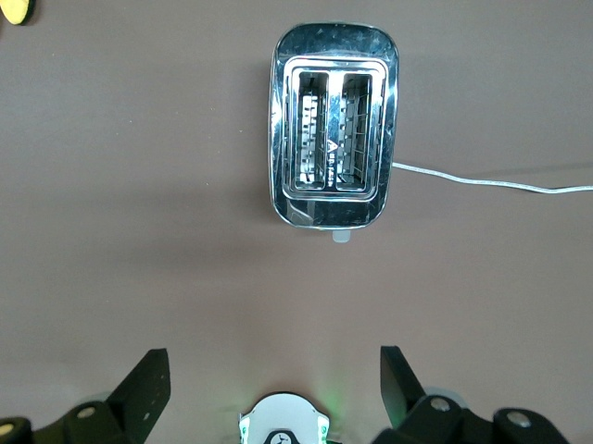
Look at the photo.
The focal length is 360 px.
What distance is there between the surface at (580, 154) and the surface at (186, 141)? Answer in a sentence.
The straight-line distance between the surface at (580, 154) and the surface at (186, 141) is 682 millimetres.
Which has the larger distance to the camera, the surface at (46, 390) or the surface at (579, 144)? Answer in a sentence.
Checking the surface at (46, 390) against the surface at (579, 144), the farther from the camera turns out to be the surface at (46, 390).
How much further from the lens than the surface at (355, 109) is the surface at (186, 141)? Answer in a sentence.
The distance from the camera to the surface at (186, 141) minus the distance to the surface at (355, 109) comes out to 122 millimetres.
